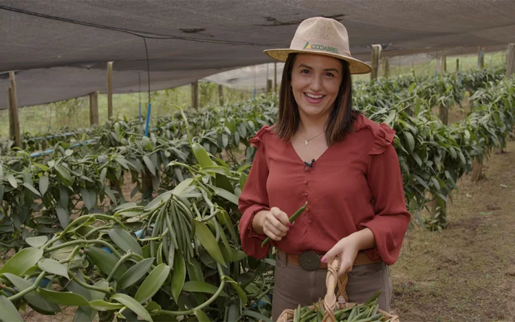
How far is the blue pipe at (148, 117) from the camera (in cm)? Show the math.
Endpoints: (149, 102), (146, 136)
Physical span ~ 16.9 cm
Span in pixels = sqrt((149 - 146)**2 + (136 - 102)**2) = 34 px
Focal length ~ 500 px
Depth = focal length * physical span / span in pixels = 500 * 16.9 / 34 = 248.5 cm
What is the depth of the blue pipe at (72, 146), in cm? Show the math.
Endpoints: (30, 155), (93, 141)
Physical span ~ 35.7 cm
Span in pixels = sqrt((93 - 30)**2 + (155 - 141)**2) = 65 px
Depth = focal length * physical span / span in pixels = 500 * 35.7 / 65 = 274.6 cm
